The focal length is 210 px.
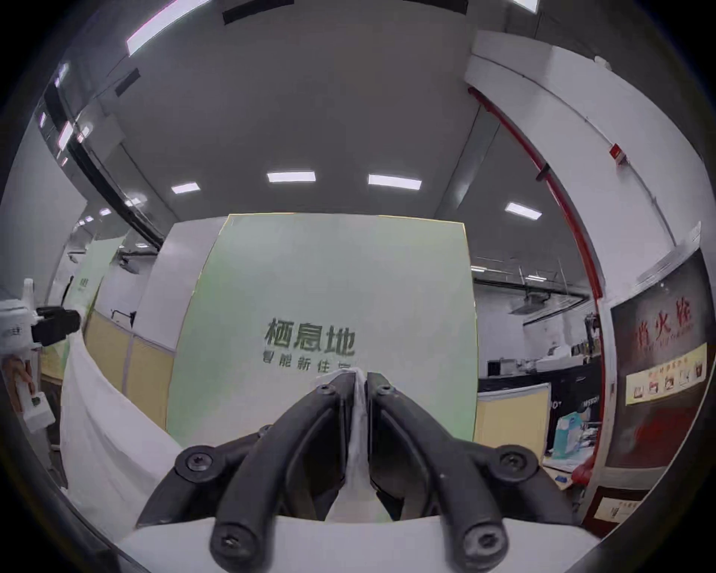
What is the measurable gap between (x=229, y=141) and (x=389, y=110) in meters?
3.28

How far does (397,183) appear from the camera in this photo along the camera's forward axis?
14.170 ft

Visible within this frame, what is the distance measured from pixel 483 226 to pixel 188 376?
5.59 m

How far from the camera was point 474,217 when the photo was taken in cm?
418.3

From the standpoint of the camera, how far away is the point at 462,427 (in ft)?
1.72

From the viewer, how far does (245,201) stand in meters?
4.96

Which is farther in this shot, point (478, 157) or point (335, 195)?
point (335, 195)

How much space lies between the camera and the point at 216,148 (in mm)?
3344

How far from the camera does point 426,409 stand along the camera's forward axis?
0.56 metres

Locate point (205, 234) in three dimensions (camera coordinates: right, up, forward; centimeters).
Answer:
(-79.2, 27.6, 89.7)

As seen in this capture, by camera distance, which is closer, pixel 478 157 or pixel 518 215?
pixel 478 157

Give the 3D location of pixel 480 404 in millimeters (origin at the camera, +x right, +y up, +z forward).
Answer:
(415, -397, 572)

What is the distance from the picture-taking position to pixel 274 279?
762mm

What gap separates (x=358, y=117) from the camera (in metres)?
2.93

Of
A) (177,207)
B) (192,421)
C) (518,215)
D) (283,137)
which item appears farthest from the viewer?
(177,207)

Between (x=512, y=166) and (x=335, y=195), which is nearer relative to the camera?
(x=512, y=166)

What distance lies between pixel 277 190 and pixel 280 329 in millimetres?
5042

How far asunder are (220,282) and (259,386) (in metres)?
0.46

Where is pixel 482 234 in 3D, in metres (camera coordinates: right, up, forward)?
(3.148, 1.322, 4.673)

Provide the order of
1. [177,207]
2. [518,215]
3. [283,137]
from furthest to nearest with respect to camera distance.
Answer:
[177,207] → [518,215] → [283,137]

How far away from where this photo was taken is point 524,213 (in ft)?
12.16

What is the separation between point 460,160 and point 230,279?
4.46m

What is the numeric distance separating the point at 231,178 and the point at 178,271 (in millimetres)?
4848
